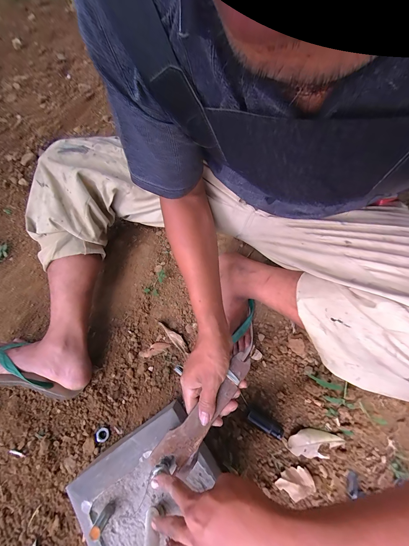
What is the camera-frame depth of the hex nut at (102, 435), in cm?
48.3
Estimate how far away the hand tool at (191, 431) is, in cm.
35.3
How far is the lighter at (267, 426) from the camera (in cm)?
48.5
